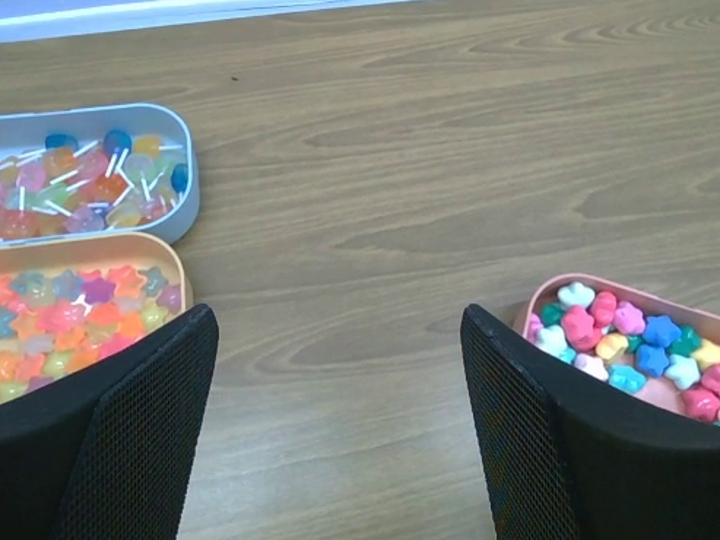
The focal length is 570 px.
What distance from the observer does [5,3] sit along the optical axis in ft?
1.58

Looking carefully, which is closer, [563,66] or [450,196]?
[450,196]

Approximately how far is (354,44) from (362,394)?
0.992ft

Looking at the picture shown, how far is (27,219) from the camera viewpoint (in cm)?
38.8

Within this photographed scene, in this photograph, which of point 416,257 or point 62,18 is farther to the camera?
point 62,18

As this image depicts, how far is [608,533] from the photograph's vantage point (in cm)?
6.5

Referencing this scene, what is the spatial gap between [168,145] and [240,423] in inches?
8.17

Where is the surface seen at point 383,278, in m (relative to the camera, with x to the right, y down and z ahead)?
(0.017, 0.005, 0.414)

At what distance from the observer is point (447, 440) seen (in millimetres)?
374

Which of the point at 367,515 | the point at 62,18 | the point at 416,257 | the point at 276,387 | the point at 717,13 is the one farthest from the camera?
the point at 717,13

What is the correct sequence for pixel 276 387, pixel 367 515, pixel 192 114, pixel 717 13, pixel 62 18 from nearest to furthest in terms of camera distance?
pixel 367 515
pixel 276 387
pixel 192 114
pixel 62 18
pixel 717 13

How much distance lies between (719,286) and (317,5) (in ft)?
1.35

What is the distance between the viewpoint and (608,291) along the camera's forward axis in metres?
0.38

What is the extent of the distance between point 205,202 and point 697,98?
0.43 meters

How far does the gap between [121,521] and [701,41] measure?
61.6 centimetres

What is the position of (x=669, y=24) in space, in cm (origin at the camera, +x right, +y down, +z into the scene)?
(29.5, -23.4, 53.0)

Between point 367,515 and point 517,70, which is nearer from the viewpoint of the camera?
point 367,515

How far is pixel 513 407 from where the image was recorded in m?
0.10

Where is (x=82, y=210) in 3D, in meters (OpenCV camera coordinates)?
(-0.190, -0.041, 0.388)

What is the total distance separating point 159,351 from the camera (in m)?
0.11

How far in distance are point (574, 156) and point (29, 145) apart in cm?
42.0

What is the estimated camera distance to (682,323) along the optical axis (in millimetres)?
387

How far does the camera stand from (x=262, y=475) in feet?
1.18
